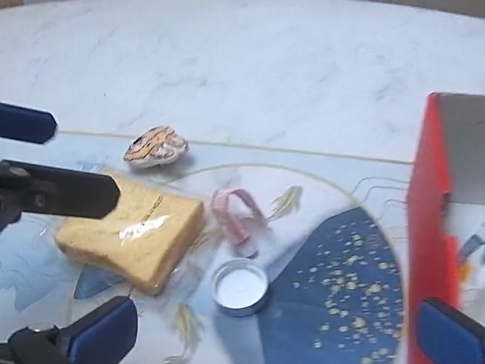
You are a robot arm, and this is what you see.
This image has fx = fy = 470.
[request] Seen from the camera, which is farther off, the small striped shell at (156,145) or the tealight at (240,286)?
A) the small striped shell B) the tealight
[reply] A
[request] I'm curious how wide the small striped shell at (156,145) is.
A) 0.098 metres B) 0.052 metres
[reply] B
